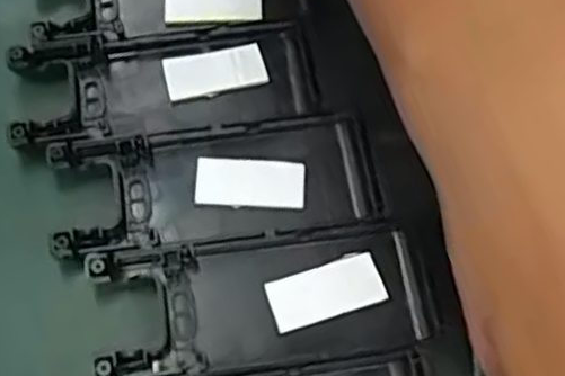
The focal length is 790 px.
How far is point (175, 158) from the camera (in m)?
0.247
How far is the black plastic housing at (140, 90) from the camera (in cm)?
26.5
